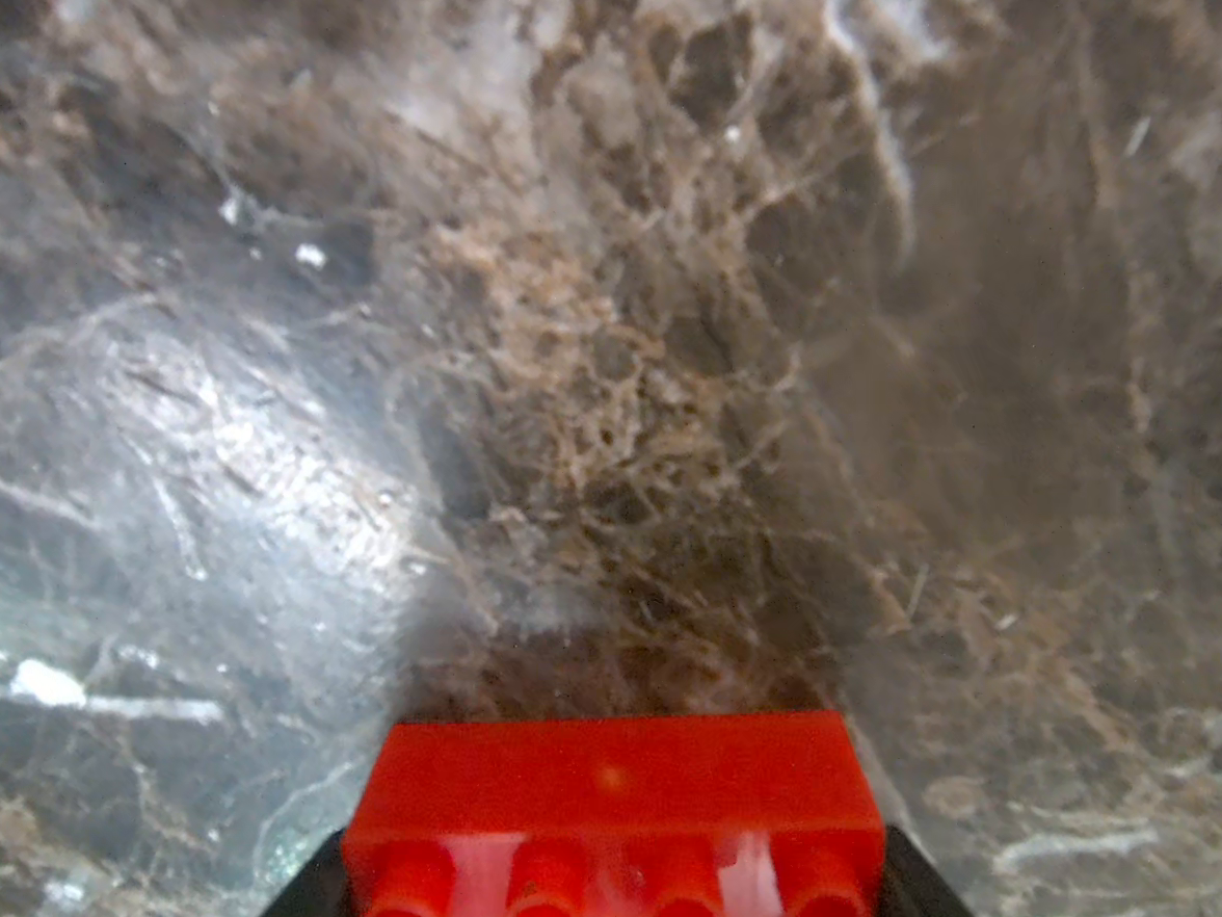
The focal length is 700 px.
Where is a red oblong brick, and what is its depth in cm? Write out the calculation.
Pixel: (619, 820)
Edge pixels: (353, 892), (878, 877)
Span in pixels = √((878 - 353)² + (892 - 877)²) = 525 px
Physical span ≈ 5.9 cm
Depth = focal length × physical span / span in pixels = 700 × 5.9 / 525 = 7.9 cm
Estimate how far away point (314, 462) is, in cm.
8.6
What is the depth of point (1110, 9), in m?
0.069
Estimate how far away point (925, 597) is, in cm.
9.2
